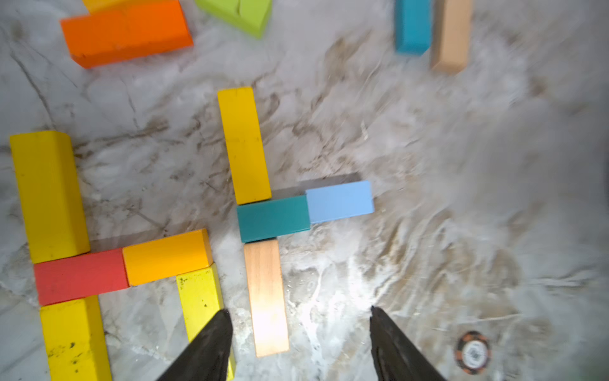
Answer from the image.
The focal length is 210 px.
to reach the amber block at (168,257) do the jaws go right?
no
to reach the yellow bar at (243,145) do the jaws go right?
no
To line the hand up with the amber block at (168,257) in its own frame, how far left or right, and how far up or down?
left: 10.5 cm / down: 2.7 cm
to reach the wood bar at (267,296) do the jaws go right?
no
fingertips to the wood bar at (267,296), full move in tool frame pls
left: 2.8 cm / down: 6.2 cm / forward: 6.4 cm
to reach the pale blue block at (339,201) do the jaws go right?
yes
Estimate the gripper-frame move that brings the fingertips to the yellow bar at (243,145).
left: 4.8 cm / up: 4.4 cm / forward: 11.6 cm
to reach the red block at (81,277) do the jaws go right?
no
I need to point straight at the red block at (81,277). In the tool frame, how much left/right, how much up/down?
left: 16.5 cm / down: 3.3 cm
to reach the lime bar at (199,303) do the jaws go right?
no
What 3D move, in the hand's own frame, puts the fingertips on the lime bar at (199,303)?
left: 8.2 cm / down: 6.0 cm / forward: 5.6 cm
